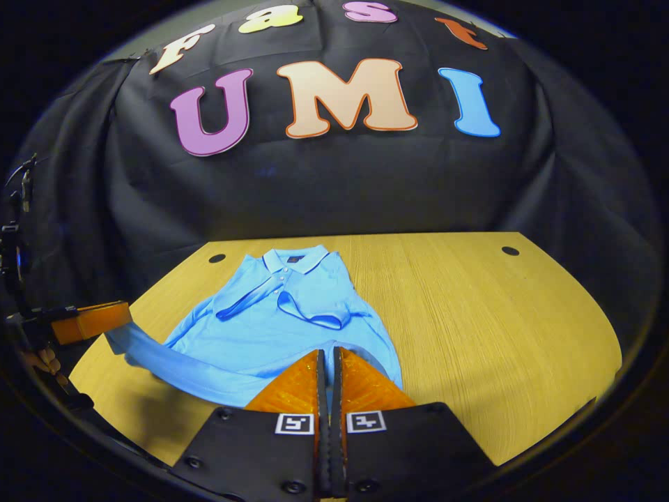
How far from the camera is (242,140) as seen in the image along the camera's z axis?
520mm

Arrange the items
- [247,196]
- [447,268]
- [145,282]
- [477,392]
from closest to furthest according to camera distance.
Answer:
[477,392] → [447,268] → [247,196] → [145,282]

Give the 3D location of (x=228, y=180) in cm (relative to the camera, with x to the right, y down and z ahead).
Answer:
(-31.6, -24.3, 58.5)

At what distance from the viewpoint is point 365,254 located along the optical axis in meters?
0.528

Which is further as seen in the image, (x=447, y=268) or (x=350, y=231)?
(x=350, y=231)

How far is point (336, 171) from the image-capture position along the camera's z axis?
574mm

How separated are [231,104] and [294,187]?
0.356m

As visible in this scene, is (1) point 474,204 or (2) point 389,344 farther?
(1) point 474,204

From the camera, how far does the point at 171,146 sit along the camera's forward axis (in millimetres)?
482

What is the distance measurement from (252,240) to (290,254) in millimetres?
187

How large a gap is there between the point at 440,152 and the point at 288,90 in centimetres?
46.1

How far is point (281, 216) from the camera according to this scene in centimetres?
65.0

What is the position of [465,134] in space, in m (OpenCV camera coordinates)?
(0.384, -0.389, 0.484)

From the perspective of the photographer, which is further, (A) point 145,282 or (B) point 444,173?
(A) point 145,282

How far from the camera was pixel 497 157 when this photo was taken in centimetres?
50.2

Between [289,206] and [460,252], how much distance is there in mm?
487

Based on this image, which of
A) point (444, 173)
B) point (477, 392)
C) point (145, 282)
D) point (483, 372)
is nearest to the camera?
point (477, 392)

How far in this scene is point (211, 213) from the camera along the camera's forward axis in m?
0.644

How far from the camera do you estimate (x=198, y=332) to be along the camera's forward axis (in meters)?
0.310

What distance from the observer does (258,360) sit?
0.863 ft

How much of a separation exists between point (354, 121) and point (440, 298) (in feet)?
1.708

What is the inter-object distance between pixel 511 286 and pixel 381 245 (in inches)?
13.38

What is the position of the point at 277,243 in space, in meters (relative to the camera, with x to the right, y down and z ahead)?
(-0.169, -0.025, 0.650)
